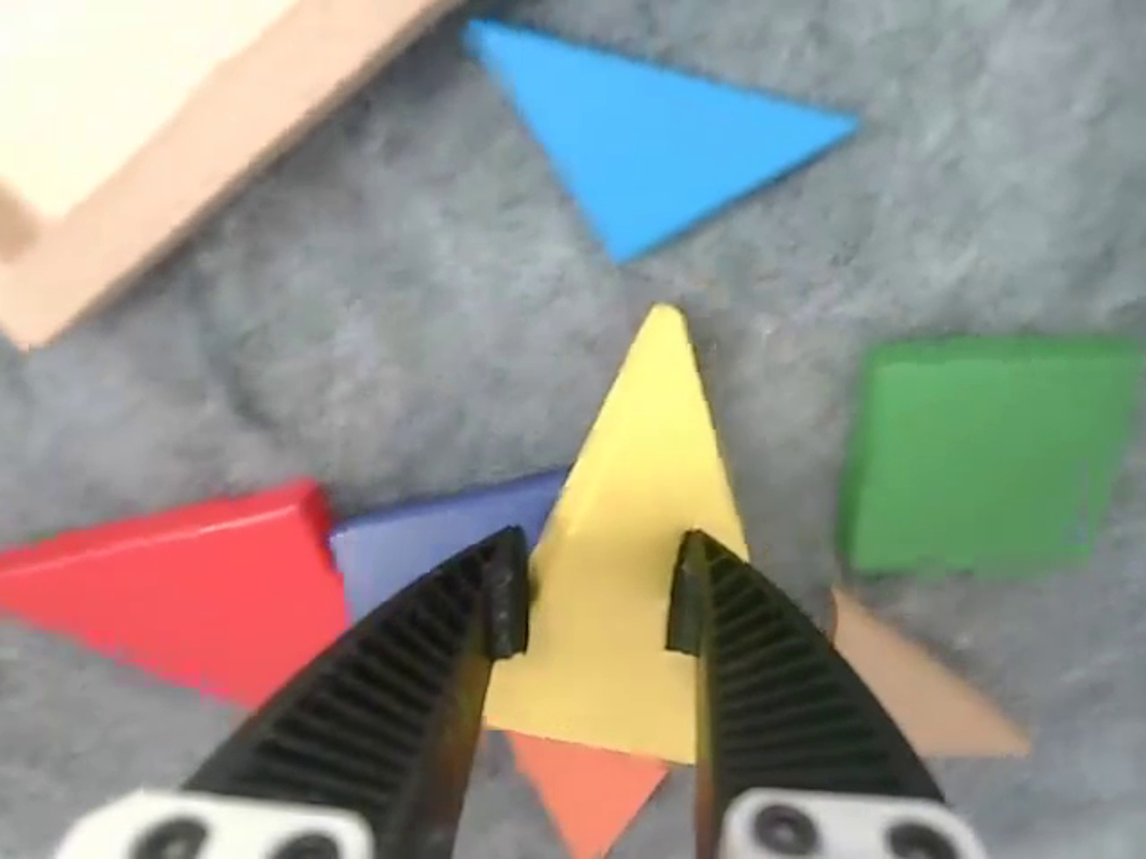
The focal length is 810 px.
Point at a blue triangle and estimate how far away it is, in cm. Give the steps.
Location: (654, 135)
Edge pixels: (613, 258), (663, 68)
Size in pixels = √((663 − 613)² + (258 − 68)²) = 196 px
Physical size ≈ 2.5 cm
Distance = focal length × physical size ÷ size in pixels = 810 × 2.5 ÷ 196 = 10.3 cm
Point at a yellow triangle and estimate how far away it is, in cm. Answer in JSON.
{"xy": [636, 450], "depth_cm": 12.3}
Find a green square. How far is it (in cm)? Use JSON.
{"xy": [983, 457], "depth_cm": 12.3}
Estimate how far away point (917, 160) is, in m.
0.112
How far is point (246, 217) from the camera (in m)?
0.122
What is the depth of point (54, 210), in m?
0.115
